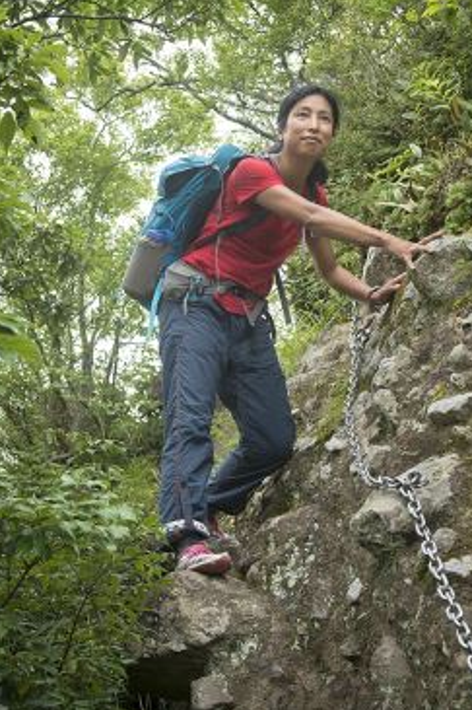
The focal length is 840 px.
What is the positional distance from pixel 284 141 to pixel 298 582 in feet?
8.50

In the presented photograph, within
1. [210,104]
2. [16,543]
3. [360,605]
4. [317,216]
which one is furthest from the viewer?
[210,104]

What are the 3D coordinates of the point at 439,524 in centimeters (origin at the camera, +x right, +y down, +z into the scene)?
(86, 71, 360)

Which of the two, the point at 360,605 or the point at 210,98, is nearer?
the point at 360,605

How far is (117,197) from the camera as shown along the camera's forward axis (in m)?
22.2

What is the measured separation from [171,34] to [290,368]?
138 inches

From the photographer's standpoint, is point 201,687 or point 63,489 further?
point 201,687

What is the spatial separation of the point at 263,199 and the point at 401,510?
6.45 ft

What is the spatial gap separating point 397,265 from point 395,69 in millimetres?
2872

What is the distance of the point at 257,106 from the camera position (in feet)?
54.7

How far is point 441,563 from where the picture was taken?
11.3 ft

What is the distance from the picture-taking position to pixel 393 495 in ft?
13.0

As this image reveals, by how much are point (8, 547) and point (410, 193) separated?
414cm

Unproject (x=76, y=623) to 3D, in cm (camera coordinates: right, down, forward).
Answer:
(-71, 120, 389)

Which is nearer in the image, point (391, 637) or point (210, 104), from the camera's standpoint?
point (391, 637)

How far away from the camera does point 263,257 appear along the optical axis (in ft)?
17.0

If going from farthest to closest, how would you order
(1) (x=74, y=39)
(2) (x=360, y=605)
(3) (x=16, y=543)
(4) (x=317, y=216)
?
1. (1) (x=74, y=39)
2. (4) (x=317, y=216)
3. (2) (x=360, y=605)
4. (3) (x=16, y=543)

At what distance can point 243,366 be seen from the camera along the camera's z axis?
17.5 feet

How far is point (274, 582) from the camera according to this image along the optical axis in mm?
4699

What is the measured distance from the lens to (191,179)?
199 inches

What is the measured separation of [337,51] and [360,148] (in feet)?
4.60

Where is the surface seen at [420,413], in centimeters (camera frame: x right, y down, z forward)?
(96, 30, 438)

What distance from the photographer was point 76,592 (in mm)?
4016
